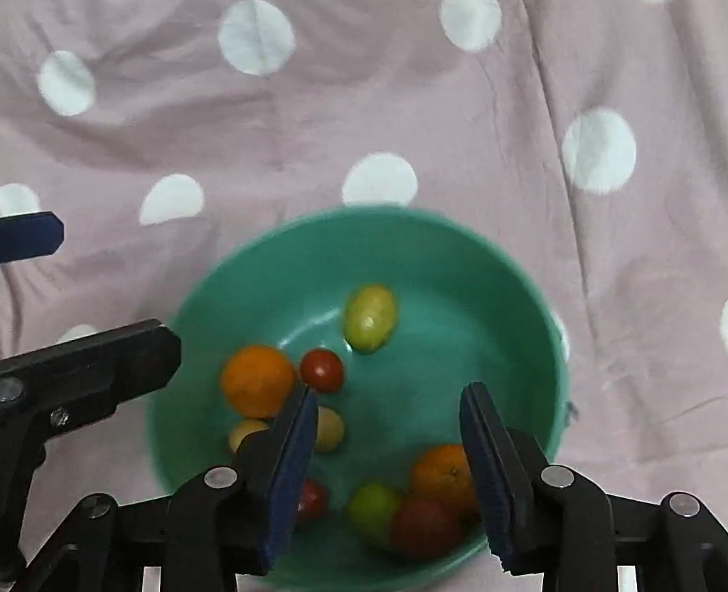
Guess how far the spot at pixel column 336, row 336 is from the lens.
292 millimetres

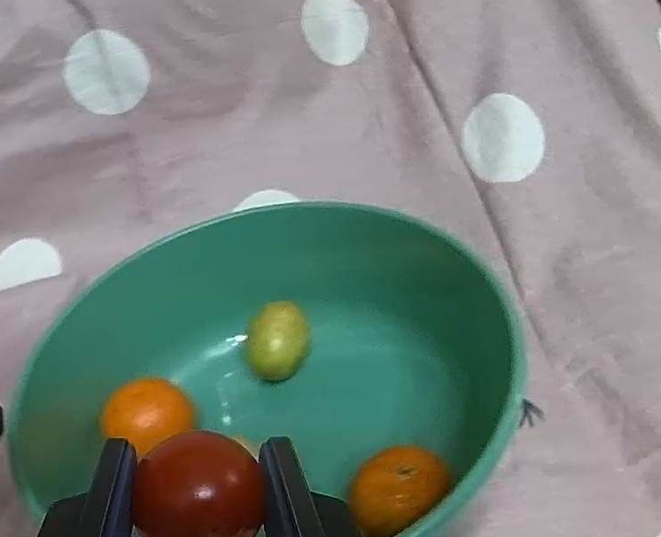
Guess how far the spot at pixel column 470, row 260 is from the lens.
228 millimetres

